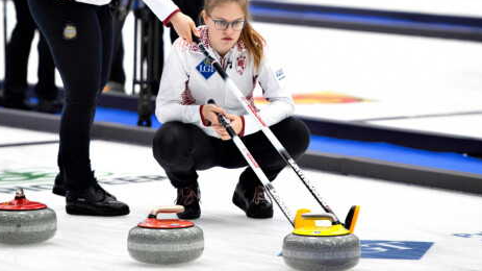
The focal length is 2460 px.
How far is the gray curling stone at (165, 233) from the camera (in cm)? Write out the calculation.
Edge pixels: (126, 237), (204, 237)
Real size ~ 24.1 cm
Size in pixels = 204 - 126 = 78 px
Depth = focal length * real size / size in pixels = 2460 * 24.1 / 78 = 760.1 cm
